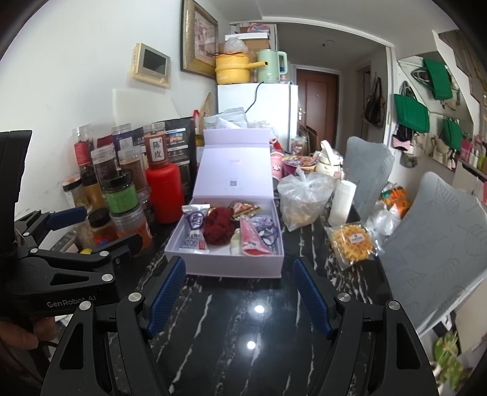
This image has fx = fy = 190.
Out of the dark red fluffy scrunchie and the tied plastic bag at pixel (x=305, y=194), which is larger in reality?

the tied plastic bag

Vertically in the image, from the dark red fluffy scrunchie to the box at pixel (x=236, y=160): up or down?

up

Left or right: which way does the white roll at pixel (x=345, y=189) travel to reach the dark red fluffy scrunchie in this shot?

left

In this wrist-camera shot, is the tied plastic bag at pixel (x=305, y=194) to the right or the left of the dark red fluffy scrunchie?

right

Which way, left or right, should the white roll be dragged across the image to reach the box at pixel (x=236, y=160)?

left

